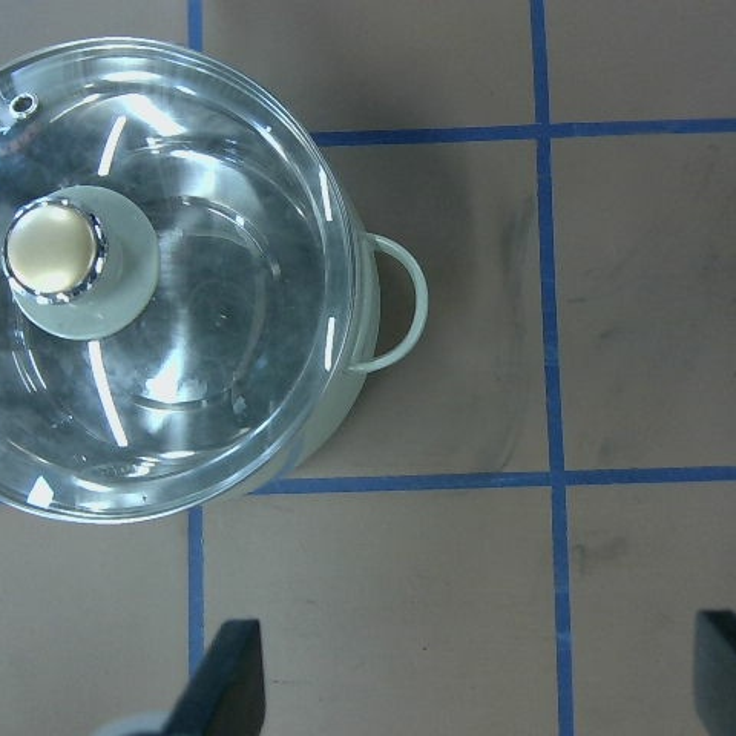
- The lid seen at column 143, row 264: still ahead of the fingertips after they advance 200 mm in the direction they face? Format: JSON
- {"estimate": false}
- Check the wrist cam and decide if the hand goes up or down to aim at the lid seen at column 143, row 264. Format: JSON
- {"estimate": "up"}
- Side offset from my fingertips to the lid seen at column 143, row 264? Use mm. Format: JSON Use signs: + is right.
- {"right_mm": -136}
